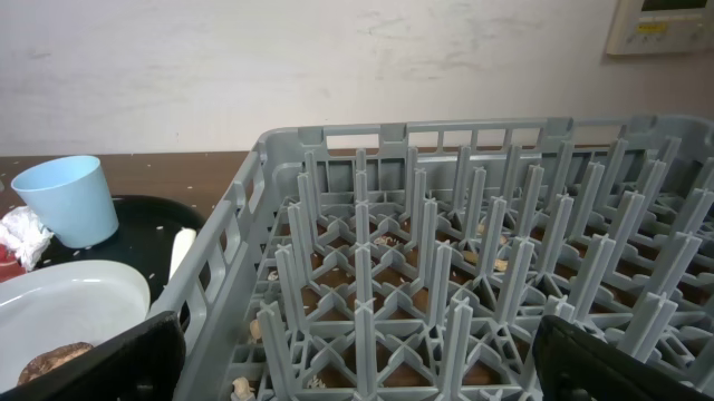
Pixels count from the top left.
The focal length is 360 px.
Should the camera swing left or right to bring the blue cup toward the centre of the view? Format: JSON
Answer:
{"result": "left"}
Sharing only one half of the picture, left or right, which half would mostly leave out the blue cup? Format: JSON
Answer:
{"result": "right"}
